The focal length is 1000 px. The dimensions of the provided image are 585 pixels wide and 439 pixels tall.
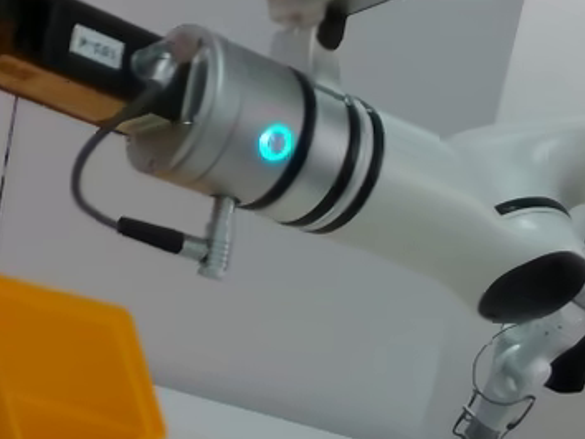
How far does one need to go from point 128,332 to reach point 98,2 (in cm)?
41.1

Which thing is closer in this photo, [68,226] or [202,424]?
[202,424]

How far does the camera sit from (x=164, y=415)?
29.80 inches

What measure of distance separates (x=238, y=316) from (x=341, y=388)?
4.11 inches

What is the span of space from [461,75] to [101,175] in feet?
1.010

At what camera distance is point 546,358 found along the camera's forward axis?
6.551 feet

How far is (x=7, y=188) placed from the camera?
2.854 feet

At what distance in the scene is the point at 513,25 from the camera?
79.8 cm

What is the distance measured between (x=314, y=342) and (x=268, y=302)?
5.1 centimetres

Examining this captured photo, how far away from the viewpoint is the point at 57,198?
2.834ft

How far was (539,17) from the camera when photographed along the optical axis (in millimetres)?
2472

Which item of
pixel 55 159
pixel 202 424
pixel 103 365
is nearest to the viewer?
pixel 103 365

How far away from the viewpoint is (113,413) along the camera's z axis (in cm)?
52.2

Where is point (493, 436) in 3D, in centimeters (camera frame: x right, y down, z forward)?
(40.4, 44.0, 205.7)

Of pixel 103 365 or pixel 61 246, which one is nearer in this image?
pixel 103 365

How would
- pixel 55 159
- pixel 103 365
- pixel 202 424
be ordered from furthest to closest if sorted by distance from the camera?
pixel 55 159 → pixel 202 424 → pixel 103 365

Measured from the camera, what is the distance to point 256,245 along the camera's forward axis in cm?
83.9

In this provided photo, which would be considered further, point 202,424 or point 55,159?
point 55,159

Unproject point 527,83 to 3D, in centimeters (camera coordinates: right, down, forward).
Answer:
(55.8, -32.4, 248.5)

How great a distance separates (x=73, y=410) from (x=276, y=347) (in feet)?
1.085

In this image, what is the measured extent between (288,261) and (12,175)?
25.4 cm

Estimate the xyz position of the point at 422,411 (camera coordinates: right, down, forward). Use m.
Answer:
(0.106, 0.158, 0.831)

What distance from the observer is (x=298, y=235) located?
832 millimetres
